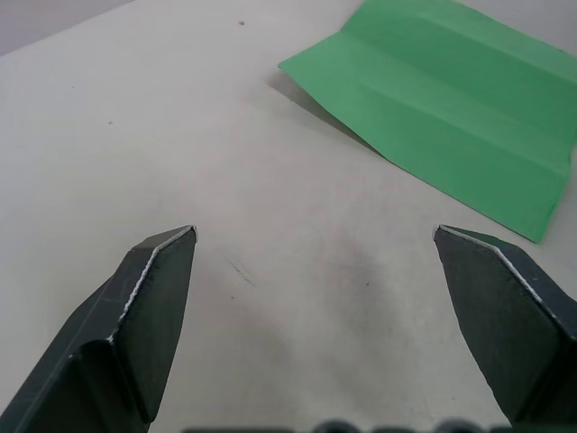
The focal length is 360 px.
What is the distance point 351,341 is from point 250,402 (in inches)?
1.62

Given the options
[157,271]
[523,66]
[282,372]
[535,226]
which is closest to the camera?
[157,271]

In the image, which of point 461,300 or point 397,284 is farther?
point 397,284

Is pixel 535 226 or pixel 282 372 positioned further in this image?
pixel 535 226

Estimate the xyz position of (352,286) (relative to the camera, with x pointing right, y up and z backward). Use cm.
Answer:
(2.5, -2.8, -14.1)

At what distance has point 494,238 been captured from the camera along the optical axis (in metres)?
0.08

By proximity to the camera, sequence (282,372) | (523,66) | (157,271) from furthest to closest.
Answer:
(523,66)
(282,372)
(157,271)

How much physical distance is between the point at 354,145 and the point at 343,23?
0.10 meters

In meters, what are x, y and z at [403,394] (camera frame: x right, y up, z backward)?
(0.039, -0.061, -0.120)

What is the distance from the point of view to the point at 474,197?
16.6 cm

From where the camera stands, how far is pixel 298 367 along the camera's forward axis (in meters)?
0.12

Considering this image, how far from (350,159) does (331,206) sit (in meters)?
0.03

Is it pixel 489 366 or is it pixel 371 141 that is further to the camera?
pixel 371 141

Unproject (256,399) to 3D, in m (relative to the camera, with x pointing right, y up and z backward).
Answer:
(-0.011, -0.060, -0.116)

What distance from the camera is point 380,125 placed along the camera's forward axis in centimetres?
18.5

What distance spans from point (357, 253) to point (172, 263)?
8.9 centimetres

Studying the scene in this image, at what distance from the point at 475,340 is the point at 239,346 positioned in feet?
0.25

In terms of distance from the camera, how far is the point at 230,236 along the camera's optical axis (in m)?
0.15

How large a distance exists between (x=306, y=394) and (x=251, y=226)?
6.8 cm

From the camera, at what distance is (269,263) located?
0.473 ft

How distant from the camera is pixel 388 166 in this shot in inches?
6.92

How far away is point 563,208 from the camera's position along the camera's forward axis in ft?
0.55

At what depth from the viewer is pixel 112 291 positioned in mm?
64
